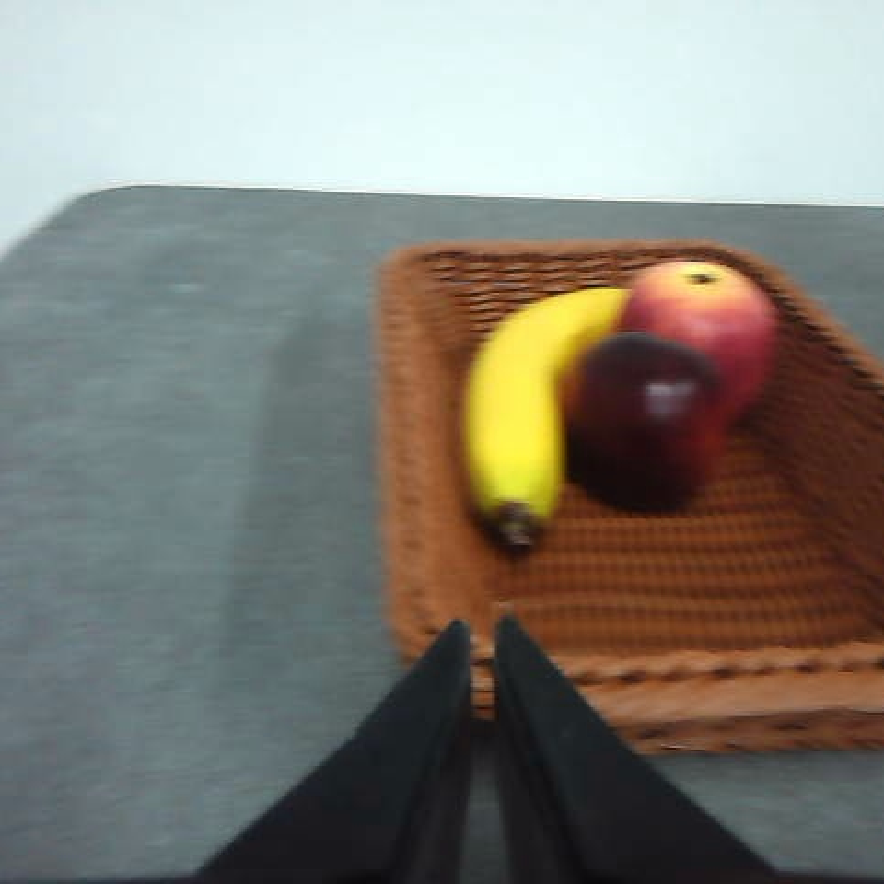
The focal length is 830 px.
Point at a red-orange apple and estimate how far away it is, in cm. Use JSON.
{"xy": [704, 304], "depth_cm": 34.1}
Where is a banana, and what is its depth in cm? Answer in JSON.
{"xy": [512, 431], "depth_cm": 30.1}
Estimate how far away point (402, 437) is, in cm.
27.2
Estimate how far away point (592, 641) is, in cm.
26.9
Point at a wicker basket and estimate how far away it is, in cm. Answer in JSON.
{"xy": [851, 590], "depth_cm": 29.4}
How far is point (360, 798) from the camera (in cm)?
7.7
